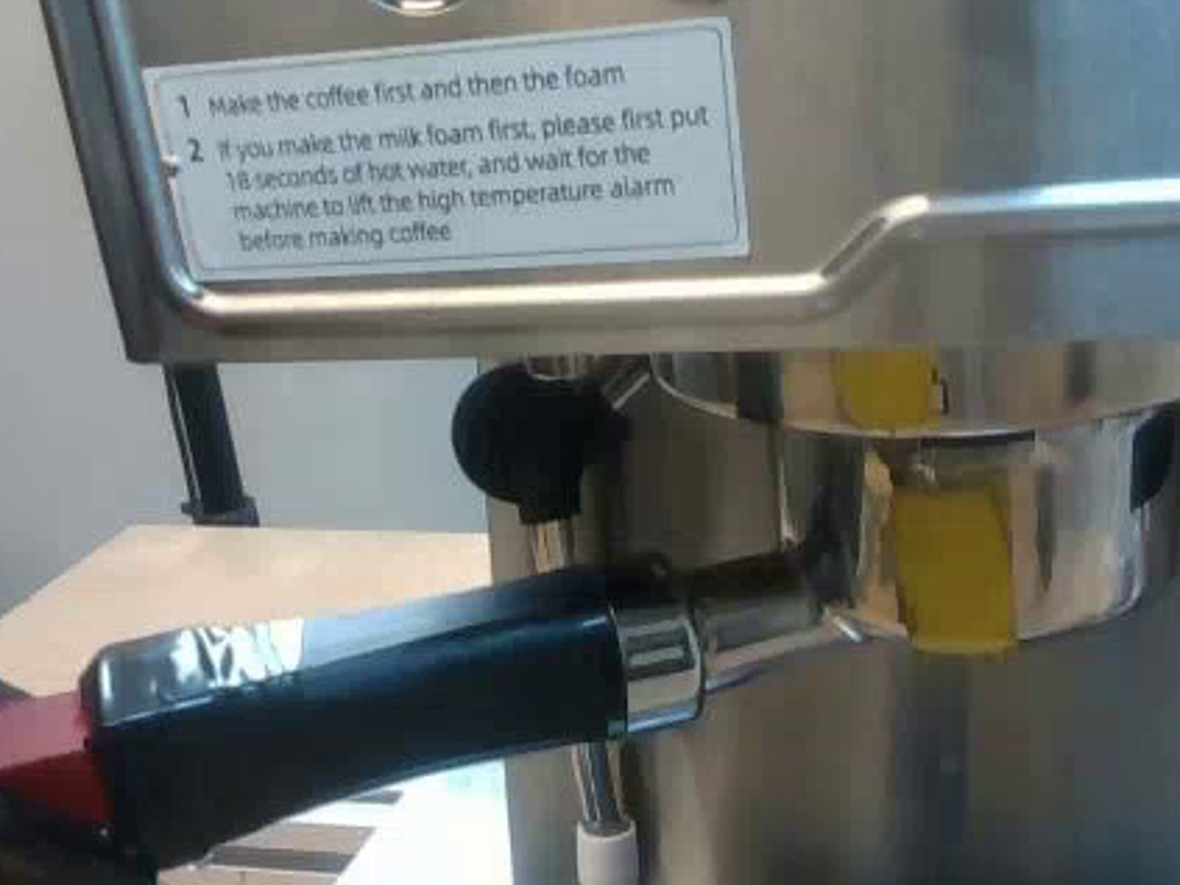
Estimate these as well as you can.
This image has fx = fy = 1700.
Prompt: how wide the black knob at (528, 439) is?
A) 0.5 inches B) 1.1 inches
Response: B

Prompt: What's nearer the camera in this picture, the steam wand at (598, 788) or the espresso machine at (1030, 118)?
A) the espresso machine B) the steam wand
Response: A

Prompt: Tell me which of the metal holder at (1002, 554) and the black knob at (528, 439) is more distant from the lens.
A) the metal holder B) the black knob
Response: B

